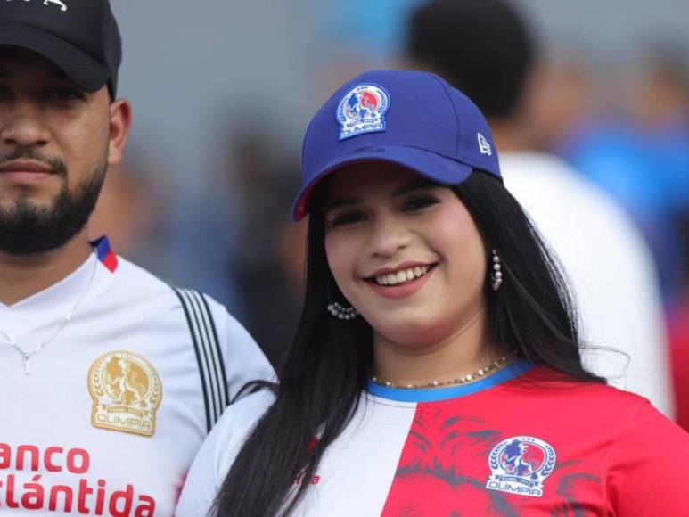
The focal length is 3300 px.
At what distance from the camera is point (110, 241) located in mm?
13714

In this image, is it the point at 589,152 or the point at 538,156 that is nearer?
the point at 538,156

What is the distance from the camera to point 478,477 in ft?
21.1

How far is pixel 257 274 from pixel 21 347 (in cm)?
733

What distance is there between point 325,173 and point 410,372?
518 mm

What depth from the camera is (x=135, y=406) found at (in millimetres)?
7376

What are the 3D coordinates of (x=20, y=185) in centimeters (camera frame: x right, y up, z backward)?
(-71, 16, -722)

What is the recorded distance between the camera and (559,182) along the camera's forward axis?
8.02 m

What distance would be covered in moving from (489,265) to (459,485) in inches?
28.2

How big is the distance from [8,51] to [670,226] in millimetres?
5837

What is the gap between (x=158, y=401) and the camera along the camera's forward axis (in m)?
7.46

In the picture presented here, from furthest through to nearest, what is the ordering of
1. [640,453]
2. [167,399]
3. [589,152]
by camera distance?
[589,152], [167,399], [640,453]

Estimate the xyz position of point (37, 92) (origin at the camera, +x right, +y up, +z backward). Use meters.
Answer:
(-0.68, 0.37, -7.34)

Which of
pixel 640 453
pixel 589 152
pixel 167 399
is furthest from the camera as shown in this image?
pixel 589 152

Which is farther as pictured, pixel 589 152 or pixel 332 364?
pixel 589 152

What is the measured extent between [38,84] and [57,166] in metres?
0.20

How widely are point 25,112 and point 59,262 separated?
18.8 inches

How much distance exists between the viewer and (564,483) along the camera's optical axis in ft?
20.8

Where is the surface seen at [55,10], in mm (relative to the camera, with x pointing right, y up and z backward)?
(-649, 557, -7420)

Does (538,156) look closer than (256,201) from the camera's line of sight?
Yes

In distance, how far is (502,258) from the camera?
6.95 m

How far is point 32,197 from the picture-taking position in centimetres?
722

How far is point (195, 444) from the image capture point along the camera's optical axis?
7.46 m
